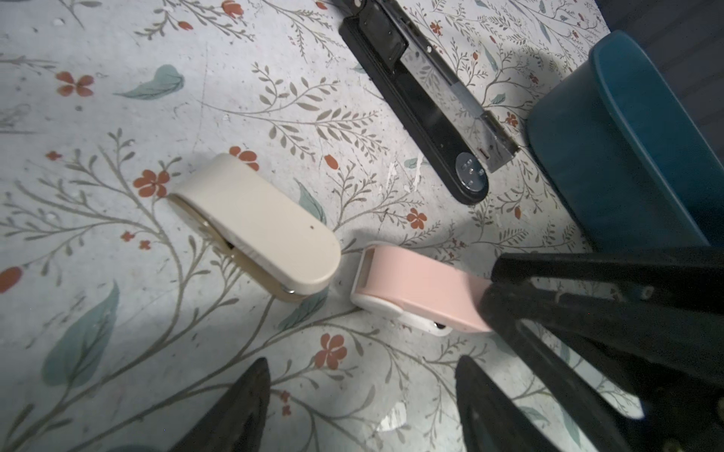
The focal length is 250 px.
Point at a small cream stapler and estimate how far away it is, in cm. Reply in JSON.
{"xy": [277, 242], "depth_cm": 8.6}
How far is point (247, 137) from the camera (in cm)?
13.2
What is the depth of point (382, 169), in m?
0.162
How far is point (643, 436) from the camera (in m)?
0.086
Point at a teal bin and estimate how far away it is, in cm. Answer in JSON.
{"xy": [629, 164], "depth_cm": 18.5}
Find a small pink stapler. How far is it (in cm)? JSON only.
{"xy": [408, 287], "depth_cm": 10.8}
